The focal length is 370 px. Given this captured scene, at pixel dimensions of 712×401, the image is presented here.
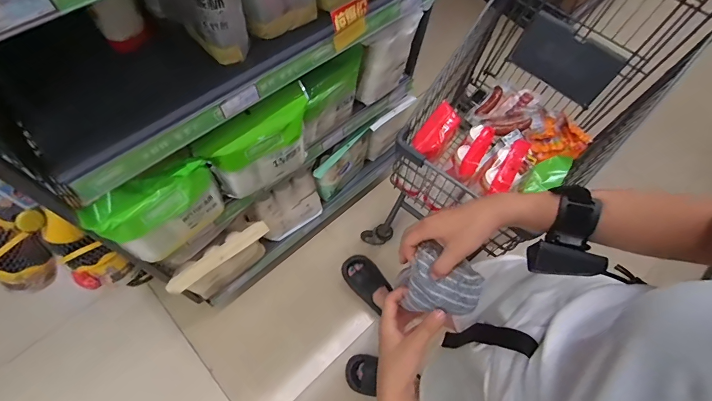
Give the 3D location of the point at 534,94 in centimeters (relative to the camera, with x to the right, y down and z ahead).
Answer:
(54.5, -32.3, 112.5)

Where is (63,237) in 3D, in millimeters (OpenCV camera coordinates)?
(-609, 77, 767)

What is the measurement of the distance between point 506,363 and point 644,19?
37.82 inches

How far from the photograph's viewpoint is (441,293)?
1.402 ft

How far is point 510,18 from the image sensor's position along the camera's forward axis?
1.053 m

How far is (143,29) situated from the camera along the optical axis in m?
0.657

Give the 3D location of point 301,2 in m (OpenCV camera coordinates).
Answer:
(-0.103, -0.373, 0.694)

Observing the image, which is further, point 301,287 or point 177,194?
point 301,287

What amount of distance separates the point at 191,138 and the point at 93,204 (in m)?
0.212

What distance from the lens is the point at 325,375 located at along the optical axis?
3.842 ft

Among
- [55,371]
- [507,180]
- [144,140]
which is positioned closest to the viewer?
[144,140]

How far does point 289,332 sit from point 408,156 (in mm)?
797

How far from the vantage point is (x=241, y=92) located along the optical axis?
66.1cm

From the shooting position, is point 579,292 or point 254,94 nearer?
point 579,292

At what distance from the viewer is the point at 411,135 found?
2.929 feet

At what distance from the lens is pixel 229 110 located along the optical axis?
66.3cm

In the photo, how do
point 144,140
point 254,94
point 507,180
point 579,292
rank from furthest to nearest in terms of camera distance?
point 507,180 → point 254,94 → point 144,140 → point 579,292

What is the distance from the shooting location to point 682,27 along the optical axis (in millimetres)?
874

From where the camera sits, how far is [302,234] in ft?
4.186

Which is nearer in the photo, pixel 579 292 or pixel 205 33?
pixel 579 292

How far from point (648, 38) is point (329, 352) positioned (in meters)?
1.252

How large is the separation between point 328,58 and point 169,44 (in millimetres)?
301

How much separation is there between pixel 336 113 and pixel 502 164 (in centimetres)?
43.8
